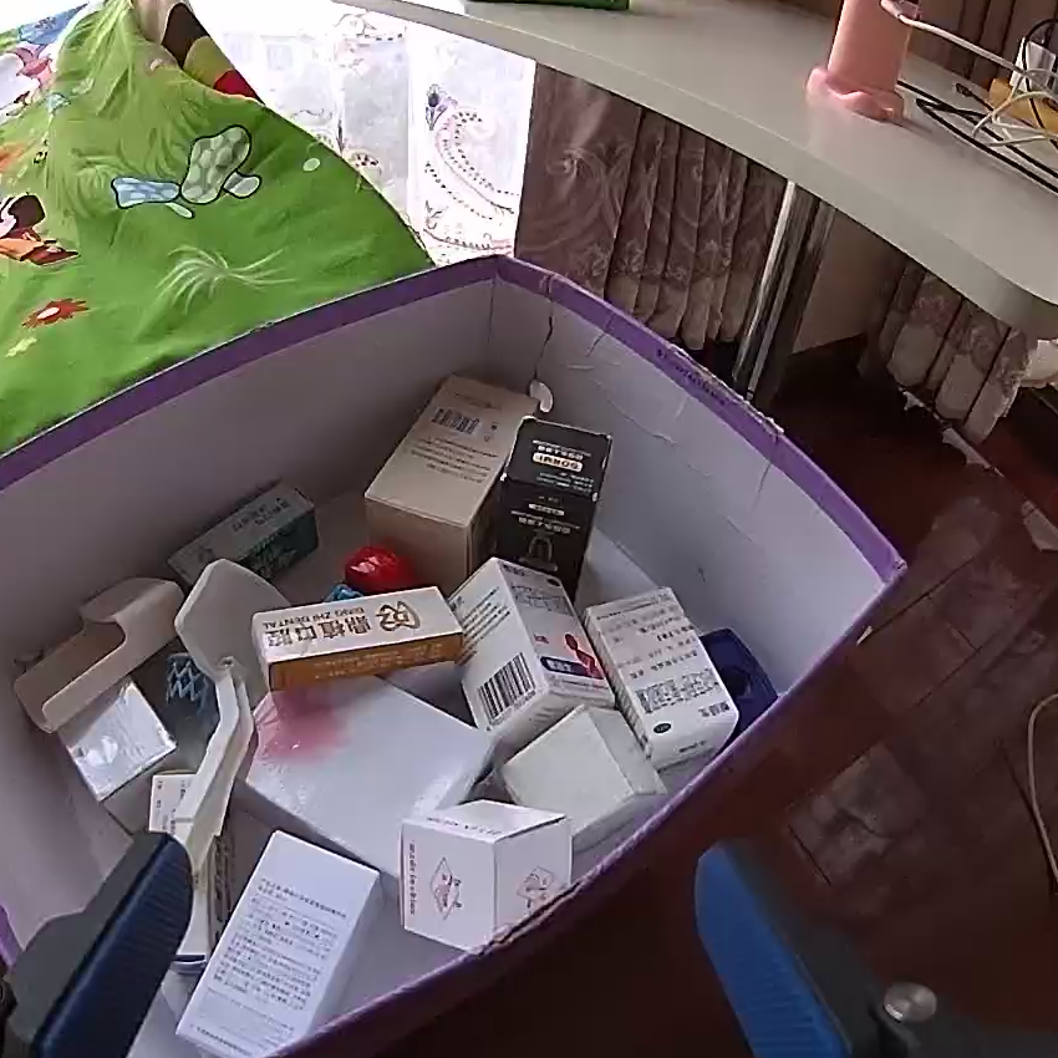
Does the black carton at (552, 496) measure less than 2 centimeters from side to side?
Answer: No
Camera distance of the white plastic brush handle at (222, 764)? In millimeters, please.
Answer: 263 millimeters
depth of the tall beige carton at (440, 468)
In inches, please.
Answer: 13.4 inches
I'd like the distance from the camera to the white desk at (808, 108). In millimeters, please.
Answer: 309 millimeters
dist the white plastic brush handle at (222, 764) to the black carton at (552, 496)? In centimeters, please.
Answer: 16.0 centimeters
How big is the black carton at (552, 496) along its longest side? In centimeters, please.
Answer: 6.1 centimeters
